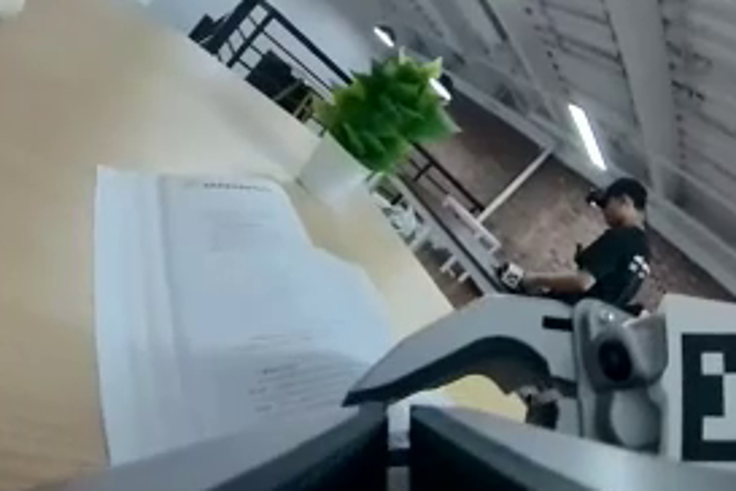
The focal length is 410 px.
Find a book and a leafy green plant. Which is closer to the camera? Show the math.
Book: pixel (230, 325), depth ≈ 23.7 cm
Leafy green plant: pixel (386, 114), depth ≈ 63.0 cm
Compare the depths: 23.7 < 63.0
Closer to the camera: book
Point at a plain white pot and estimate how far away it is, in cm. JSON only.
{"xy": [332, 176], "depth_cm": 65.2}
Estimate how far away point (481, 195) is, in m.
4.577
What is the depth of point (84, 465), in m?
0.125
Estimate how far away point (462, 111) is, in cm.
477.9
